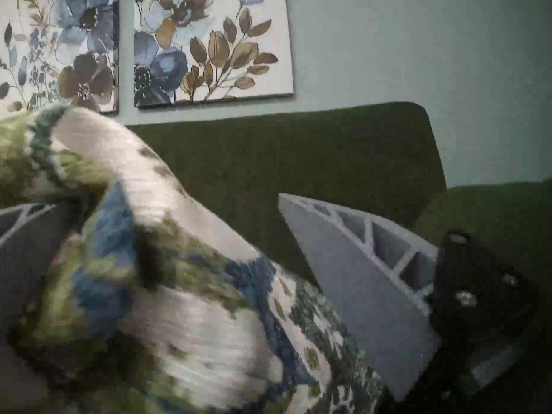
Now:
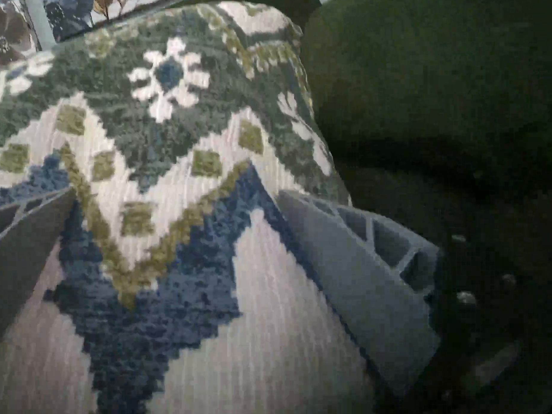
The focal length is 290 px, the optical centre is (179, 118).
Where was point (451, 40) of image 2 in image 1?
out of view
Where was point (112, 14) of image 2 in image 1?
[197, 97]
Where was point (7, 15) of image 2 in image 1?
[97, 65]
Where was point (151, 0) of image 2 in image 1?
[242, 95]
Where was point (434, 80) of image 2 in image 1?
out of view
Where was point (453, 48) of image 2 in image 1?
out of view
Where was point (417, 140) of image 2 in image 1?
out of view
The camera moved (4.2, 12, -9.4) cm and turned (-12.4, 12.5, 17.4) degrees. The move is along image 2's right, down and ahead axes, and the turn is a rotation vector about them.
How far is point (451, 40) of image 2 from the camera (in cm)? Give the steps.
Match in image 1: out of view, so can't triangulate
Depth ≈ 18.7 cm
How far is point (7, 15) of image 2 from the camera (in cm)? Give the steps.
Match in image 1: (97, 65)
Lens distortion: too large to triangulate
Depth ≈ 117.9 cm
